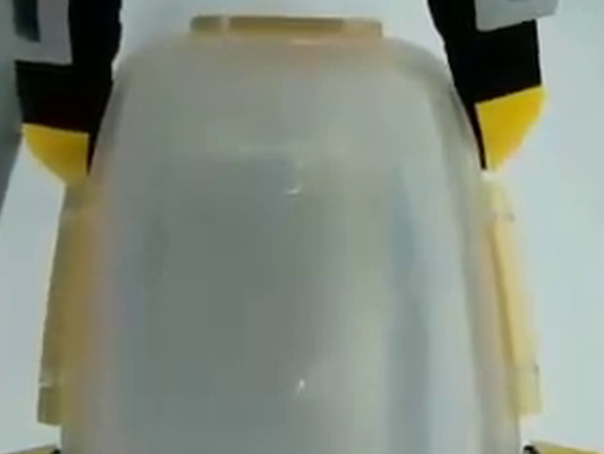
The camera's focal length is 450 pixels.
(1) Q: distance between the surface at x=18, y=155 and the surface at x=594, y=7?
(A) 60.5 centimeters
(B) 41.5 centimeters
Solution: B
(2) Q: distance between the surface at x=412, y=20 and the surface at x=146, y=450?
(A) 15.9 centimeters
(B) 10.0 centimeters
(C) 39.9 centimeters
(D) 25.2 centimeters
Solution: D
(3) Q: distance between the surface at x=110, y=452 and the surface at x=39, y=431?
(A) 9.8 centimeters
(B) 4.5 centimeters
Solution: A
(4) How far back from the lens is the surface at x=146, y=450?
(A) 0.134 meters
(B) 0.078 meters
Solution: B
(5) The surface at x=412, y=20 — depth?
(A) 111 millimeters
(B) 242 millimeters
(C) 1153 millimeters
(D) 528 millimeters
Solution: B
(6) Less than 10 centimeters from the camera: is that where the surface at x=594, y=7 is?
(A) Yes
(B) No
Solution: B
